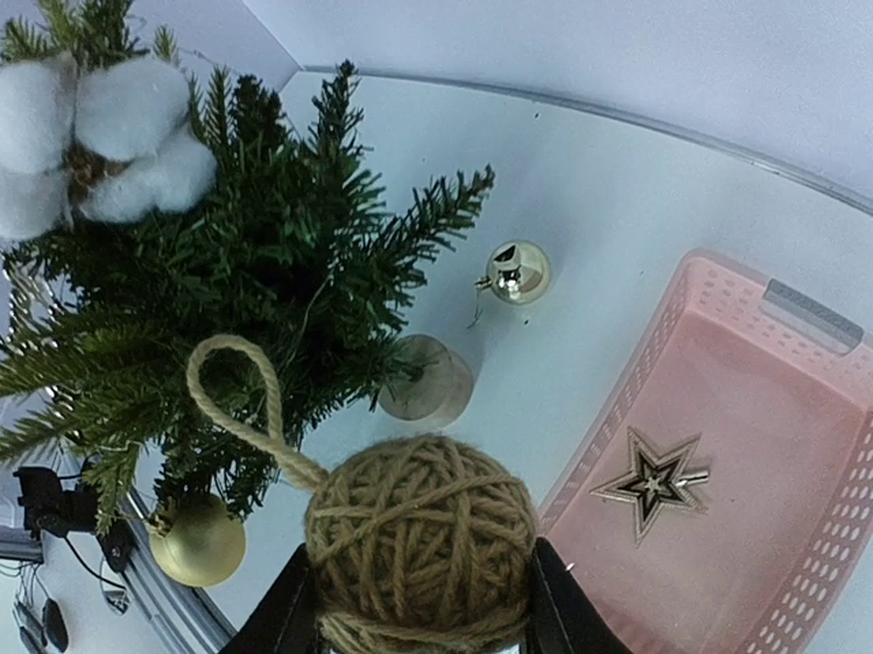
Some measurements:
If the arm drove the camera straight at either of the small shiny gold bauble at 520,269 or the tree at 292,259 at the same speed, which would leave more time to stop before impact?
The small shiny gold bauble.
Suppose a straight sweep across the picture passes the small shiny gold bauble at 520,269 and then the tree at 292,259. Does it end on the right or left side?
Left.
Pushing the pink basket at 744,364 rightward: does that bring it nearer the image centre?
No.
Counting sideways only, which of the wicker ball at 423,525 or the tree at 292,259 sits farther from the left side of the frame?
The wicker ball.
If someone wrongly assumed the wicker ball at 423,525 and the small shiny gold bauble at 520,269 were equally far from the camera, would they overestimate or underestimate how big the wicker ball at 423,525 is compared with the small shiny gold bauble at 520,269?
Overestimate.
